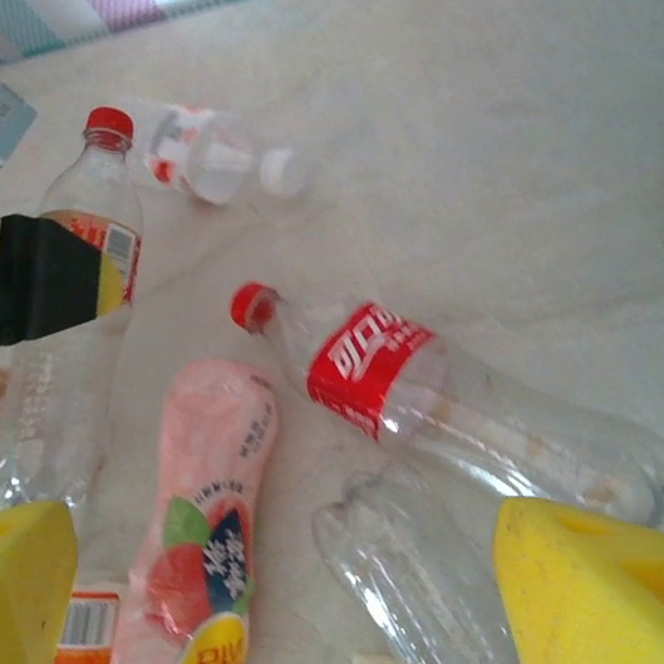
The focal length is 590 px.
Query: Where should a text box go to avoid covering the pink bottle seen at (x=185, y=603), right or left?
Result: right
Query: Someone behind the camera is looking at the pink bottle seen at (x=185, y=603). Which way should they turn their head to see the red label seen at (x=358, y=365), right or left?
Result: right
